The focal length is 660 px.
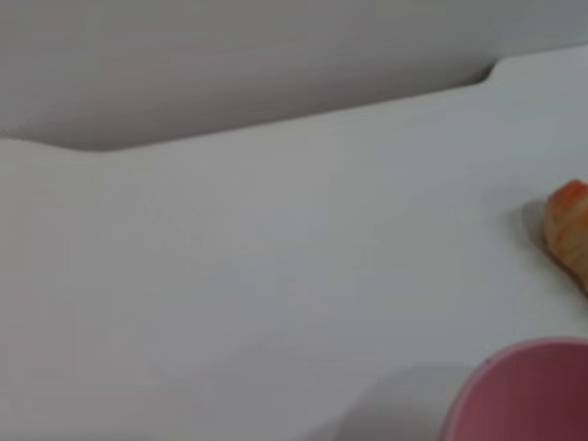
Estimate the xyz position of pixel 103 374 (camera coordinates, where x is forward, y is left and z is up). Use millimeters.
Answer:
(275, 79, -64)

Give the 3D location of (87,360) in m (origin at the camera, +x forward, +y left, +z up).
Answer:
(0.277, 0.086, -0.058)

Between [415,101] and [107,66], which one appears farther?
[415,101]

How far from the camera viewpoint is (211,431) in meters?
0.270

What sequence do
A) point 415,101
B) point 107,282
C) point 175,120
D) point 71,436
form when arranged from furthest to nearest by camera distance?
point 415,101
point 175,120
point 107,282
point 71,436

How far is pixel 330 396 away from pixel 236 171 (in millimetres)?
144

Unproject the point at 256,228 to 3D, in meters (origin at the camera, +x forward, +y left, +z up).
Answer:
(0.351, 0.020, -0.004)

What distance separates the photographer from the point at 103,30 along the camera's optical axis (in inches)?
13.18

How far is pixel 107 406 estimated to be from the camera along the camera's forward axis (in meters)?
0.266

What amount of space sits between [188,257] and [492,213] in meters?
0.197

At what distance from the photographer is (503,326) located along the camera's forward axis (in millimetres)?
350

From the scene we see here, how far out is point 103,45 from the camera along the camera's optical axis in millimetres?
341

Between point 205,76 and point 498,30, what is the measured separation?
25.9 centimetres

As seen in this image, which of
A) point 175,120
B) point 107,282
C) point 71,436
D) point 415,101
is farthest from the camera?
point 415,101

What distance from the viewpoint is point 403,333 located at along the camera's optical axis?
1.082ft

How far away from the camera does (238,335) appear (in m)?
0.304

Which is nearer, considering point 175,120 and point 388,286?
point 388,286

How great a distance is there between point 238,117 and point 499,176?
0.585ft

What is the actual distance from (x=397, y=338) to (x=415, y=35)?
0.796ft

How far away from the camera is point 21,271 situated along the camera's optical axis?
11.70 inches

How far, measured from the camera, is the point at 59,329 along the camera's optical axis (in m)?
0.283

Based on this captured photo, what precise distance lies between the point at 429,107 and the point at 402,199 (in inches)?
4.26
